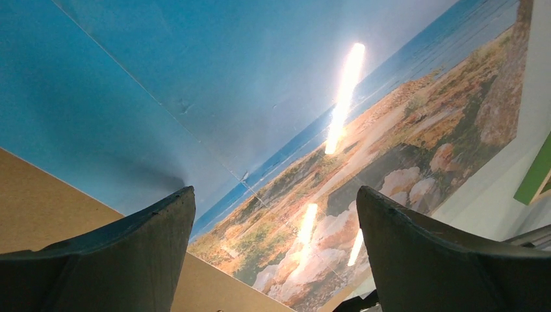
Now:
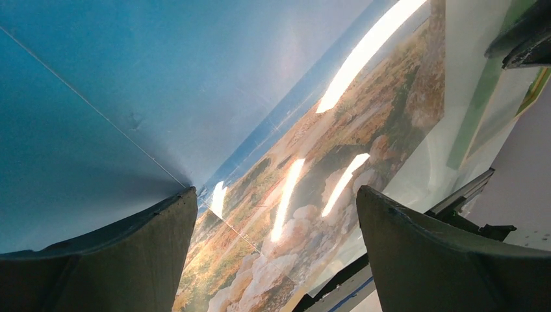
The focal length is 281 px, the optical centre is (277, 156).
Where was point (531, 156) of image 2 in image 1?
out of view
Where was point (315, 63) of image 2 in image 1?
[395, 53]
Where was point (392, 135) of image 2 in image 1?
[458, 146]
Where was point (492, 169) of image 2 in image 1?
out of view
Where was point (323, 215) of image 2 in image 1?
hidden
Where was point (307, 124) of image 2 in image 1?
[377, 113]
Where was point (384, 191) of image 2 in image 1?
[441, 207]
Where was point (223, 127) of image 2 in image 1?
[305, 98]
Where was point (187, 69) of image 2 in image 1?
[286, 37]
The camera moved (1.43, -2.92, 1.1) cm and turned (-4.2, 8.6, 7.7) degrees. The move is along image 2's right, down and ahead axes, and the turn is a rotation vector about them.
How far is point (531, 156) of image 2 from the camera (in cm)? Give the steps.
Same point in image 1: out of view, so can't triangulate
Estimated depth ≈ 72.8 cm
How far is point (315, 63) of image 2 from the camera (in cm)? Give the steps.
Same point in image 1: (395, 53)
Lens distortion: small
Without the rotation = (395, 53) rotated by (4.2, -8.6, -7.7) degrees = (335, 22)
Disparity in y = 22 - 63 = -41 px
Pixels from centre = 22 - 156 = -134 px
Depth = (focal length × move down - pixels from centre × move ahead) / disparity = (281 × (-2.92) - (-134) × 1.1) / (-41) = (-820.52 - (-147.4)) / (-41) = -673.12 / (-41) = 16.4 cm
